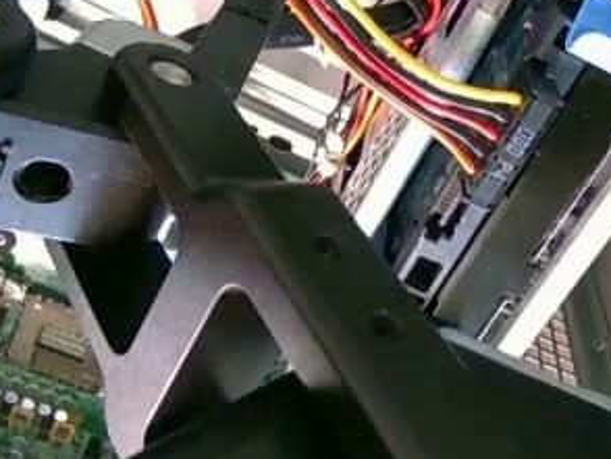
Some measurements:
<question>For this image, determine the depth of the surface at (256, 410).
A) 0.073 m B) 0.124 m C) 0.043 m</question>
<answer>A</answer>
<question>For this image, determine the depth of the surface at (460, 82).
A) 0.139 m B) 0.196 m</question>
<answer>A</answer>
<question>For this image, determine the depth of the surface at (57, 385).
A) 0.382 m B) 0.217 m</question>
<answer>A</answer>
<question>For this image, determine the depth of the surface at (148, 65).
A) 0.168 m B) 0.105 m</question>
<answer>B</answer>
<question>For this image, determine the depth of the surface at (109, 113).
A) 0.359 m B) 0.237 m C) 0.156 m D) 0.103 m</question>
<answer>D</answer>
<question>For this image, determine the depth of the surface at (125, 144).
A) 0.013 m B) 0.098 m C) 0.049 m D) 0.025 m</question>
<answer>B</answer>
